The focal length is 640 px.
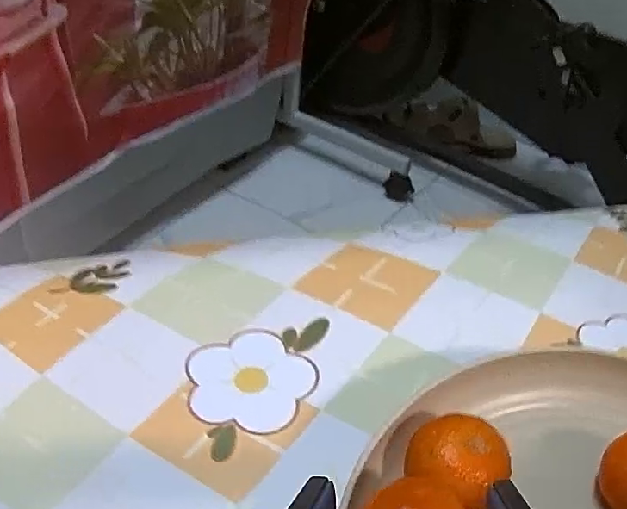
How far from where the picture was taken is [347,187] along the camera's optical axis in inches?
49.43

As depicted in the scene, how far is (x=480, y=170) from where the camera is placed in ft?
4.203

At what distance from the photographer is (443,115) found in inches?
53.86

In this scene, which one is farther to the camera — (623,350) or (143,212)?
(143,212)

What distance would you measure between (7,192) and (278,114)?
63.0 cm

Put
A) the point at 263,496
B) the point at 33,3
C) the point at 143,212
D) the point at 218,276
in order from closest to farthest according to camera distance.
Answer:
the point at 263,496, the point at 218,276, the point at 33,3, the point at 143,212

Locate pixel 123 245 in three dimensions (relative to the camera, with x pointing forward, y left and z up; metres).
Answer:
(1.078, 0.326, 0.021)

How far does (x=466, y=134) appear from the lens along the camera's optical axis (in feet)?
4.445

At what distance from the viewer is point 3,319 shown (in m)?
0.293

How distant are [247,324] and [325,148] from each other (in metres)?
1.077

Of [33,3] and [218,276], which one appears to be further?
[33,3]

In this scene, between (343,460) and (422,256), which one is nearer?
(343,460)

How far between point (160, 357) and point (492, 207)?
1.059 metres

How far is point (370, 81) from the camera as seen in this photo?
1.265m

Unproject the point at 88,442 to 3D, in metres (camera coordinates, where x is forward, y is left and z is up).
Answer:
(0.243, 0.093, -0.073)

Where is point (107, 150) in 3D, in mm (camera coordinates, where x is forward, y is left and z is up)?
(921, 308, 159)

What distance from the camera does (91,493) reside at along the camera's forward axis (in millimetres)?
226

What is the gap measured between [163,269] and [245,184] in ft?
3.034

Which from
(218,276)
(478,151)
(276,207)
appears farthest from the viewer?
(478,151)

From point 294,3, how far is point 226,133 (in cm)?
26.7

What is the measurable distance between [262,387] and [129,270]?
0.107 m

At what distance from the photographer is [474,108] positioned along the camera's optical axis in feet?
4.451

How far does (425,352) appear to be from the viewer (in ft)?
0.942
